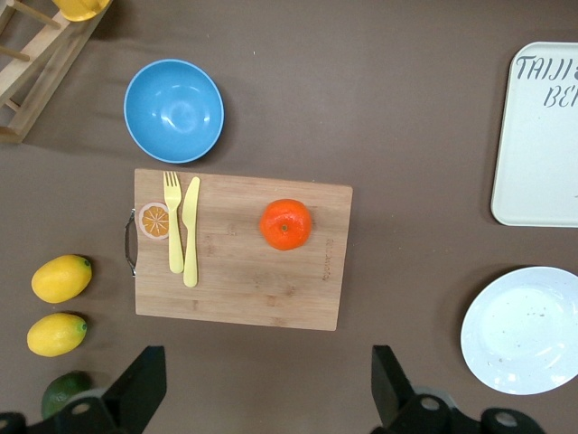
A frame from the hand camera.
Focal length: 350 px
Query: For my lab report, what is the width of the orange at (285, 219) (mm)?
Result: 72 mm
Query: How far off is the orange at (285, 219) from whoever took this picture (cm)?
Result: 47.9 cm
